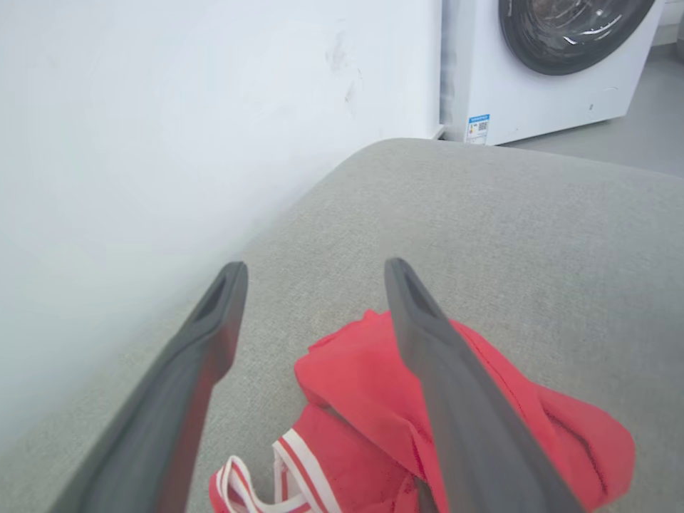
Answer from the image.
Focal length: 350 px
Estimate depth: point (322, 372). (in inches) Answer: 8.7
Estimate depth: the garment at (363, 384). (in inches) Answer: 7.8
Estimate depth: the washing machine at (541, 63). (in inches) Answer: 48.3
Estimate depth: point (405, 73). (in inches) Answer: 37.8
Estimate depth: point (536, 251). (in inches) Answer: 14.3
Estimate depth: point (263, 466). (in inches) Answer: 9.3
